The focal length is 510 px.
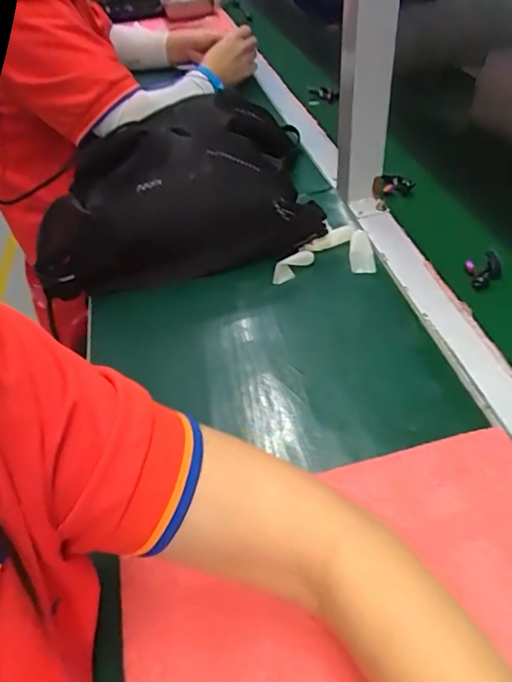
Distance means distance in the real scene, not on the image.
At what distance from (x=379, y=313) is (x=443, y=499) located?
199mm

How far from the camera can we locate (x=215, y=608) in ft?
0.950

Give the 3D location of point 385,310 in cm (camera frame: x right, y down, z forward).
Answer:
(12.2, -2.9, 47.7)

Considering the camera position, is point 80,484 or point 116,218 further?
point 116,218

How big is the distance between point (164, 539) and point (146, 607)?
0.093 meters

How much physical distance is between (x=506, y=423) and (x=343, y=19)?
0.455 m

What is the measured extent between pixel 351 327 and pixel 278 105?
596mm

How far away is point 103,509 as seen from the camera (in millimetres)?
206

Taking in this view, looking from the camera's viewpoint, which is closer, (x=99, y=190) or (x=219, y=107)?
(x=99, y=190)

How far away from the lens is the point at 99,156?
769mm

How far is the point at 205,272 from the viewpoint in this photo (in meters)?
0.521

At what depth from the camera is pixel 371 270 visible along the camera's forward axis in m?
0.517

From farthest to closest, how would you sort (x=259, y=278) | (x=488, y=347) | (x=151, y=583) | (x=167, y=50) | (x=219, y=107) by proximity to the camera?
(x=167, y=50), (x=219, y=107), (x=259, y=278), (x=488, y=347), (x=151, y=583)

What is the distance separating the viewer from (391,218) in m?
0.590

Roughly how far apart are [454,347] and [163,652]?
1.036 ft

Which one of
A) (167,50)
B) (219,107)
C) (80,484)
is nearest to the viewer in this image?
(80,484)

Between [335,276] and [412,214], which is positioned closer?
[335,276]

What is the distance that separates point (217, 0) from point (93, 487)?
1.630 metres

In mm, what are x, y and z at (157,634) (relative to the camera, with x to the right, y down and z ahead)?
(-55, 163, 282)

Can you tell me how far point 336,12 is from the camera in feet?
4.176

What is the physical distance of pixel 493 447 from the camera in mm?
350

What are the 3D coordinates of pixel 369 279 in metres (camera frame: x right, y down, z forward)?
(0.114, -0.062, 0.512)

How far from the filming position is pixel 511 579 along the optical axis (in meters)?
0.285
